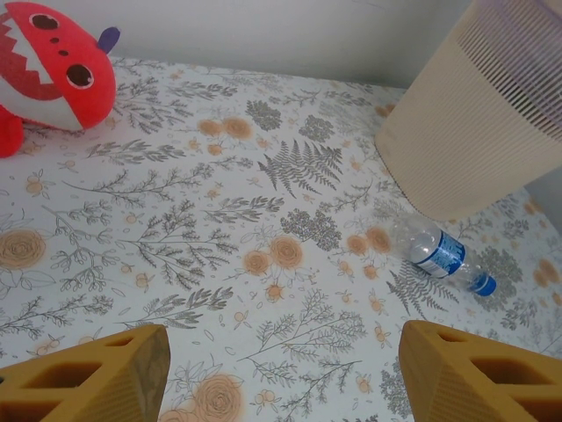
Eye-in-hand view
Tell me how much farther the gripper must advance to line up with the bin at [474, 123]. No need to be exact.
about 37 cm
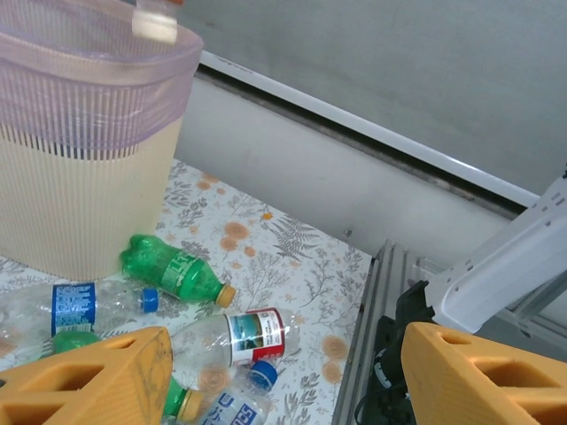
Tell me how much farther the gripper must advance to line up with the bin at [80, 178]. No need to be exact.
about 27 cm
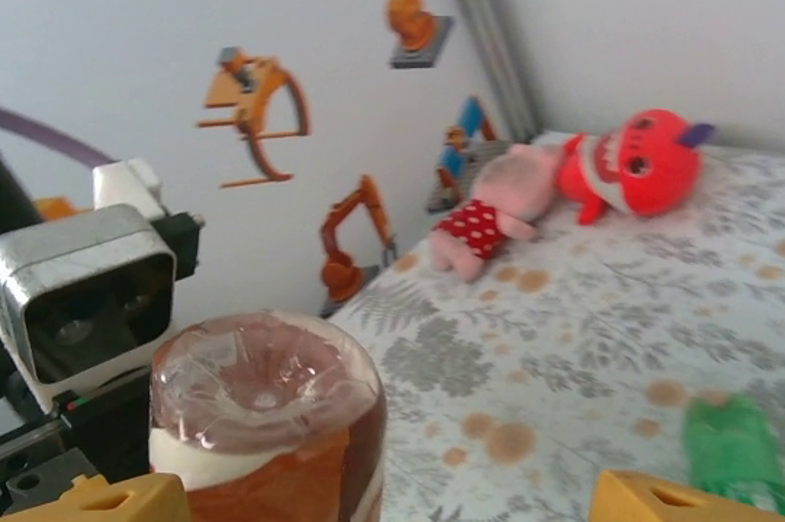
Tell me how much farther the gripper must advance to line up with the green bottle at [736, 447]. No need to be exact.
about 23 cm
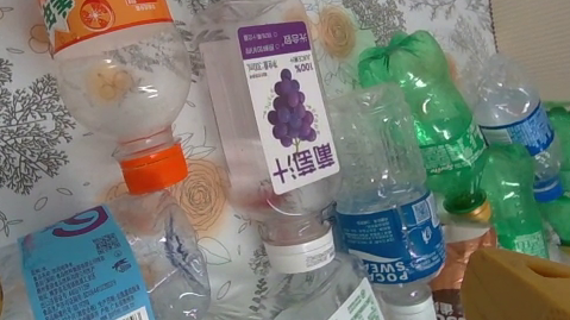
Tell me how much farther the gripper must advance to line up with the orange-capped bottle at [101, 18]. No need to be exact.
about 12 cm
